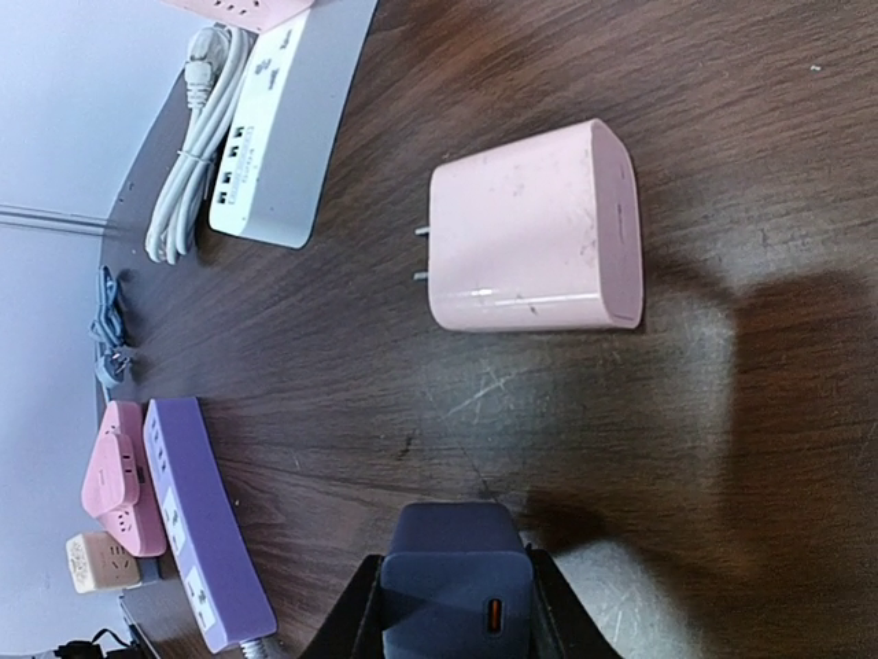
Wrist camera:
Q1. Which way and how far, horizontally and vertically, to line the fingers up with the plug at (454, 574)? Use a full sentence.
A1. In the wrist camera view, aligning the jaws with the plug at (454, 574) takes a move of 0.0 cm right and 1.5 cm up.

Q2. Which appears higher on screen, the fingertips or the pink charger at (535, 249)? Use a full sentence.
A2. In the 2D image, the pink charger at (535, 249) appears higher than the fingertips.

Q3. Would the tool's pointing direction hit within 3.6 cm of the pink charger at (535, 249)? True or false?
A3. false

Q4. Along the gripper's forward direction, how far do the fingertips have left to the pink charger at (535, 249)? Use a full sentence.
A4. Moving straight along its axis, the tool tip reaches the level of the pink charger at (535, 249) after 2.4 cm.

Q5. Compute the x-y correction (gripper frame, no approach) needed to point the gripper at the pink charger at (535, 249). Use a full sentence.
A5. The in-plane displacement from the gripper axis to the pink charger at (535, 249) amounts to 1.6 cm right and 6.5 cm up.

